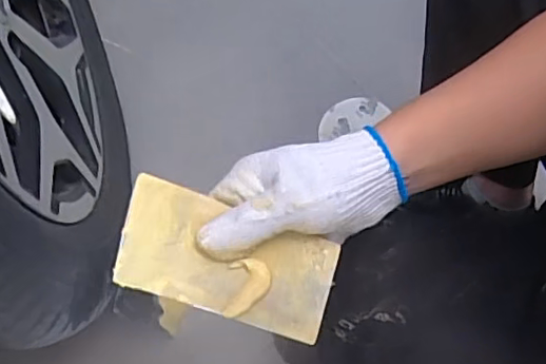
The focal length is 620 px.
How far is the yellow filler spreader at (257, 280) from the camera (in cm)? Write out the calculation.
Opposite edges: (123, 226), (330, 292)
Actual size ~ 13.8 cm
Apparent size = sqrt((330 - 123)**2 + (292 - 226)**2) = 217 px
Depth = focal length * actual size / apparent size = 620 * 13.8 / 217 = 39.4 cm
